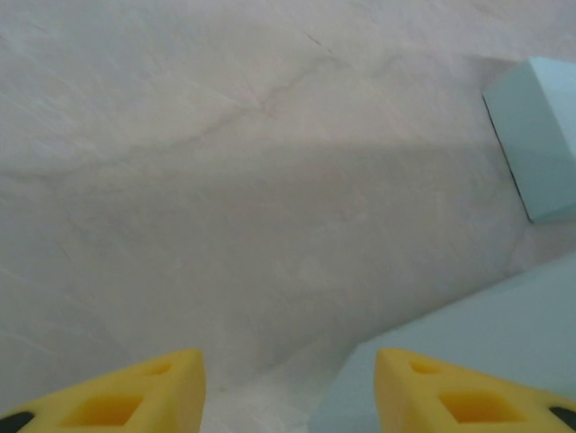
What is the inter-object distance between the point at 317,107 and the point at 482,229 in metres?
0.127

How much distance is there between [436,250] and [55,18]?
8.86 inches

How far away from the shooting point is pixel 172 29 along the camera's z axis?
204mm

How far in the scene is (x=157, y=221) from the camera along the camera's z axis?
168 millimetres

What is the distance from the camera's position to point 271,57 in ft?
0.738

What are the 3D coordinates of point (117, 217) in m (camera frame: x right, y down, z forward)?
(-0.070, 0.000, 0.162)

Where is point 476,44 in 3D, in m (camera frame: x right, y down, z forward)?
(0.151, -0.138, 0.316)

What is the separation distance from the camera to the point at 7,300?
13.7cm

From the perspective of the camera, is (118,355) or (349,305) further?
(349,305)

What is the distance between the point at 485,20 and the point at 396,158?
193 mm

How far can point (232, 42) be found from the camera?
0.217 metres

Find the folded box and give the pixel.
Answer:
[555, 139]

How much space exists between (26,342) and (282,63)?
182mm

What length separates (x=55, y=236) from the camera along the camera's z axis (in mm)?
150

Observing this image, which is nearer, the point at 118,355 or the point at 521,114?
the point at 118,355

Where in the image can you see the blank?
(475, 360)

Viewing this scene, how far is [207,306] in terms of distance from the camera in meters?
0.164

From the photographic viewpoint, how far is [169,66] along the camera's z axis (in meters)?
0.196

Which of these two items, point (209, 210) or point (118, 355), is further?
point (209, 210)
